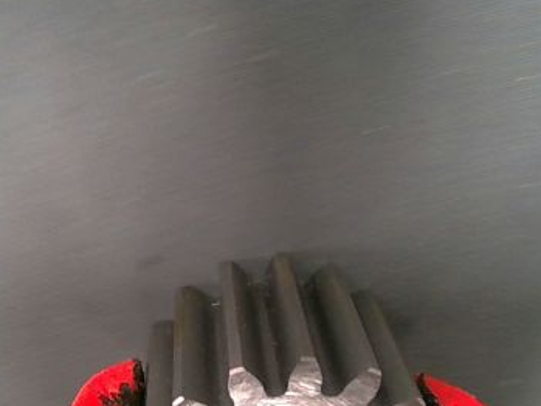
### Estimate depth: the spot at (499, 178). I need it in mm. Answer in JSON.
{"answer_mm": 93}

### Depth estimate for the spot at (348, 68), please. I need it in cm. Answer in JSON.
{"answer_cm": 8.3}

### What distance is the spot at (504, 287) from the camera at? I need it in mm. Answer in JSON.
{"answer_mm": 102}

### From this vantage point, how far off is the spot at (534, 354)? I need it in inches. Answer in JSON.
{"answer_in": 4.3}

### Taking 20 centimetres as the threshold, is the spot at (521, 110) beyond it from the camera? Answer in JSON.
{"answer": false}

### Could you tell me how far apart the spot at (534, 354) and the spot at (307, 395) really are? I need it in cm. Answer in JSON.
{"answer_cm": 5.5}

